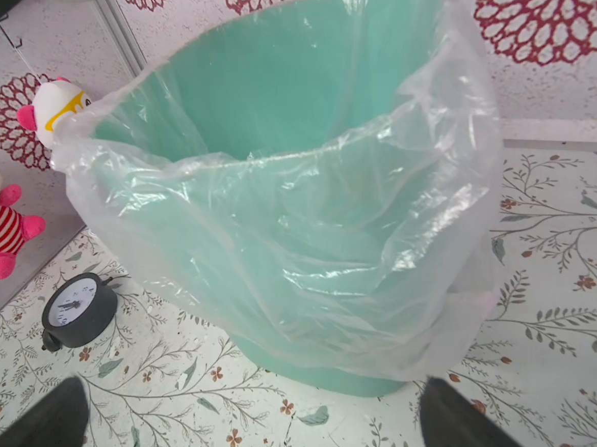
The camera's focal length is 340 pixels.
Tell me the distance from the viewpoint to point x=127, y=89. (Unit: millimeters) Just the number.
242
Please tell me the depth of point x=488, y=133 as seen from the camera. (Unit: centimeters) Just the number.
13
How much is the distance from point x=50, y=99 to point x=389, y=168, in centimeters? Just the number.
65
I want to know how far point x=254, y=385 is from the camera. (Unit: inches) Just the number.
14
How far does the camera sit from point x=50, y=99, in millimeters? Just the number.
537
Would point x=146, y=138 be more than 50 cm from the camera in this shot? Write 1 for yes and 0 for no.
0
